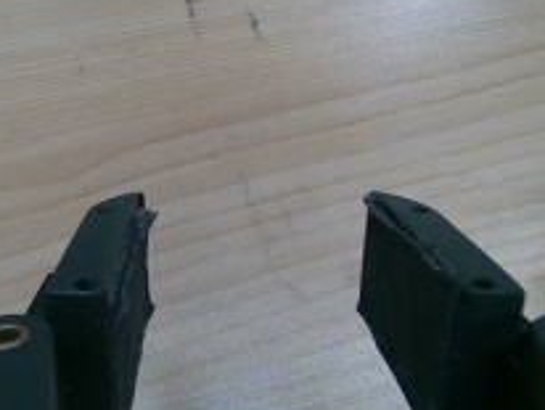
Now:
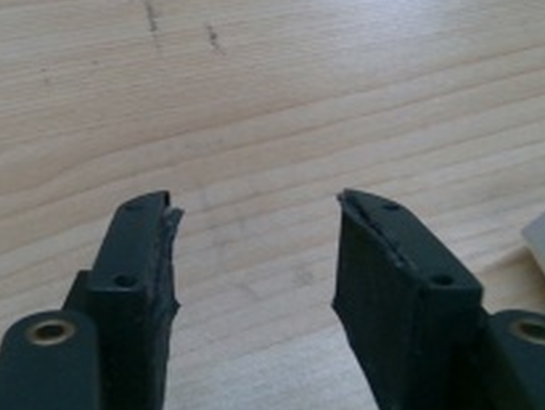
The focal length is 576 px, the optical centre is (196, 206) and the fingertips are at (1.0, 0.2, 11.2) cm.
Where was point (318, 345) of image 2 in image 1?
[371, 349]
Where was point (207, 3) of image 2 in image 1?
out of view
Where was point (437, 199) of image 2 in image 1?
[496, 197]
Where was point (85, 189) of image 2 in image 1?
[123, 181]
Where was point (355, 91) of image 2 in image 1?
[406, 81]
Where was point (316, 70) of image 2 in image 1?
[363, 58]
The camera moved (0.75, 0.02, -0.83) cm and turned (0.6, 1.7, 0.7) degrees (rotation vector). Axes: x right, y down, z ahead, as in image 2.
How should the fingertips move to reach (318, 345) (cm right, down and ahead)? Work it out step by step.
Match in image 1: (371, 349)
Lens distortion: small
Corrected for the turn = (371, 349) rotated by (-0.6, -1.7, -0.7) degrees = (355, 352)
Parallax in x = 355 - 318 = 37 px
Pixels from centre = 355 - 196 = 159 px
Depth = (focal length * move right - pixels from centre * move ahead) / parallax = (576 * 0.75 - 159 * (-0.83)) / 37 = (432 - (-131.97)) / 37 = 563.97 / 37 = 15.2 cm
Right of the camera = (x - centre x) * depth / focal length = (318 - 196) * 15.2 / 576 = 3.2 cm
Down from the camera = (y - centre y) * depth / focal length = (345 - 206) * 15.2 / 576 = 3.7 cm
From the fingertips = (right, down, depth) - fingertips = (3.2, 3.7, 15.2) - (1.0, 0.2, 11.2) = (2.2, 3.5, 4.0) cm
Between the fingers? no
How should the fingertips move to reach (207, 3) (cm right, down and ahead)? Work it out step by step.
Match in image 1: out of view, so can't triangulate
Estimated depth ≈ 22.7 cm
Right of the camera = (x - centre x) * depth / focal length = (207 - 196) * 22.7 / 576 = 0.4 cm
Down from the camera = (y - centre y) * depth / focal length = (3 - 206) * 22.7 / 576 = -8.0 cm
From the fingertips = (right, down, depth) - fingertips = (0.4, -8.0, 22.7) - (1.0, 0.2, 11.2) = (-0.6, -8.2, 11.5) cm
Between the fingers? no
